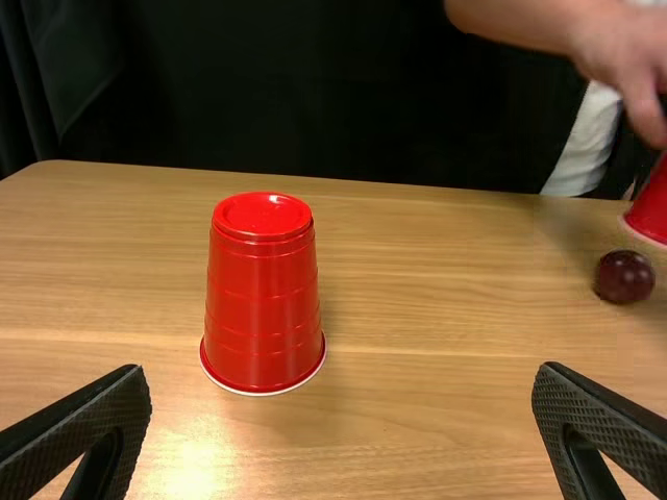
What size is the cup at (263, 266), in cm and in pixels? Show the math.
Real size: about 13.6 cm
Edges: (263, 193), (263, 395)
Size in the image = 395 - 193 = 202 px
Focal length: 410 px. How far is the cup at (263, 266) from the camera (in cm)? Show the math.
Distance from the camera = focal length * real size / size in the image = 410 * 13.6 / 202 = 27.6 cm
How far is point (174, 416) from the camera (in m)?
0.25
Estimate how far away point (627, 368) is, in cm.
32.3
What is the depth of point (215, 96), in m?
0.62
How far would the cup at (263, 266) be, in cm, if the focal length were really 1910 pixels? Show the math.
Distance from the camera = focal length * real size / size in the image = 1910 * 13.6 / 202 = 128.6 cm
